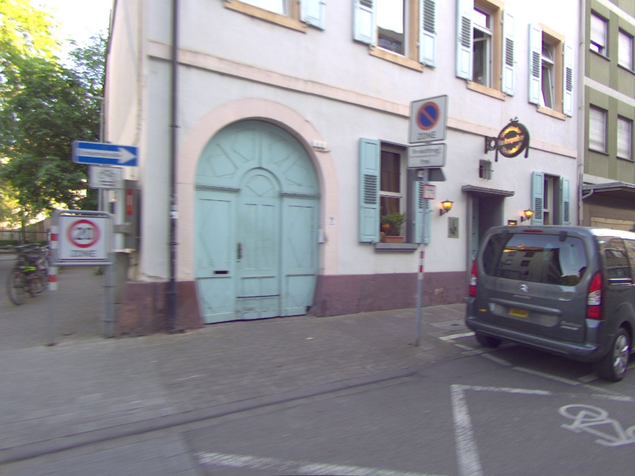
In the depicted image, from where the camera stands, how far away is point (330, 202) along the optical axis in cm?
731

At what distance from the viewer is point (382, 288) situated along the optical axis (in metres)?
7.94

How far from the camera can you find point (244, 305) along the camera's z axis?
6680 millimetres

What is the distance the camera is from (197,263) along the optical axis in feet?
20.6

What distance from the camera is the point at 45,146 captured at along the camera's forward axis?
1688 cm

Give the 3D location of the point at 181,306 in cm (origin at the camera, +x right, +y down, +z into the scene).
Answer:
(-204, 98, 589)

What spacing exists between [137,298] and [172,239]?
3.09 ft

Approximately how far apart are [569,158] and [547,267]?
8779 millimetres

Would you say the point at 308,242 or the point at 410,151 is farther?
the point at 308,242

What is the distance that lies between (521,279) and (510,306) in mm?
368

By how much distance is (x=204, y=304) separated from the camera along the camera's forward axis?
6.30 m

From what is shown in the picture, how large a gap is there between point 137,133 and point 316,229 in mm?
3342

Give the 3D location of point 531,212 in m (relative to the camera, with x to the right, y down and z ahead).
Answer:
(5.85, -0.66, 10.64)

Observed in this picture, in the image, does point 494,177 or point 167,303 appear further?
point 494,177

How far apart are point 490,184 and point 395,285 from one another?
12.9 feet

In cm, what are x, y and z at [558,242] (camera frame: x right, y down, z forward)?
(289, 5, 467)

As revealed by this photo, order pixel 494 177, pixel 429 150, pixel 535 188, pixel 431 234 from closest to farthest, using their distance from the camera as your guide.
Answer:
pixel 429 150 → pixel 431 234 → pixel 494 177 → pixel 535 188

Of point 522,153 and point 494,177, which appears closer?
point 522,153

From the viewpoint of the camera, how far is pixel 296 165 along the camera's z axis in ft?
23.6

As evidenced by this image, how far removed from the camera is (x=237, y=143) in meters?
6.62

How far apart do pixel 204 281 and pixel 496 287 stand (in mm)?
4329

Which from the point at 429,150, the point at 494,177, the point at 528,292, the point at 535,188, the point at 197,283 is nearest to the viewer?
the point at 528,292

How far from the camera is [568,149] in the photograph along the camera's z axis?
38.4 feet
